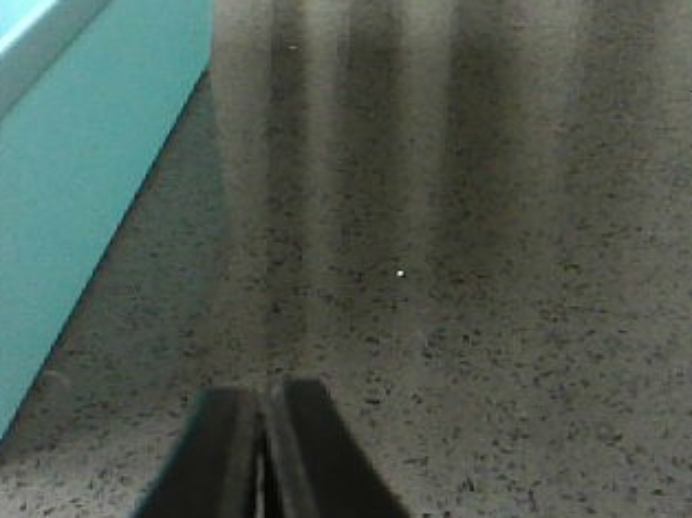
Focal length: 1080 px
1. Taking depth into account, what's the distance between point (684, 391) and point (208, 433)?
Approximately 22.7 centimetres.
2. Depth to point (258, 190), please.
Approximately 40.2 centimetres.
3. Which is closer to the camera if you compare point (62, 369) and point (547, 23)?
Point (62, 369) is in front.
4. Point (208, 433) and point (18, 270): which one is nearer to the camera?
Point (208, 433) is closest.
